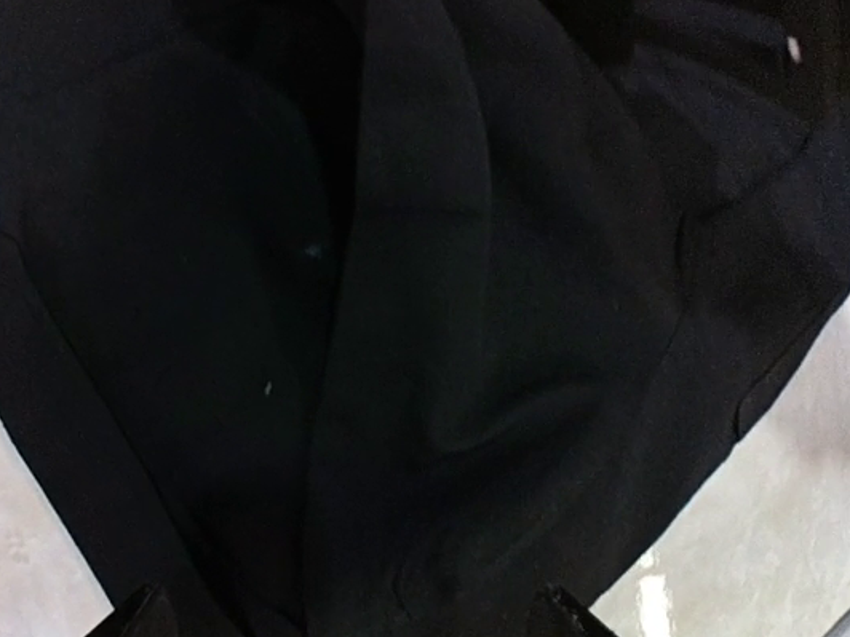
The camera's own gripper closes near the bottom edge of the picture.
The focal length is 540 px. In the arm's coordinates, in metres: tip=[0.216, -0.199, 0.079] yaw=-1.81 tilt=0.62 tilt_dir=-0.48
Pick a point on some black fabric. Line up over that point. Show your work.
Black fabric: pixel (294, 415)
Spot straight below the gripper: (315, 550)
Gap right in the picture ≈ -0.006 m
Gap up in the picture ≈ 0.041 m
Picture right, in the arm's axes = (cos(yaw), sin(yaw)) = (cos(-1.81), sin(-1.81)) = (-0.237, -0.972)
Picture up, in the arm's axes = (-sin(yaw), cos(yaw)) = (0.972, -0.237)
Move = gap right × picture right + gap up × picture up = -0.006 × (-0.237, -0.972) + 0.041 × (0.972, -0.237) = (0.041, -0.004) m
Target = tip + move = (0.216, -0.199) + (0.041, -0.004) = (0.257, -0.203) m
Length of the move = √(0.041² + (-0.004)²) = 0.041 m
Lined up already (within 0.02 m)? 0.041 ≥ 0.02, so no
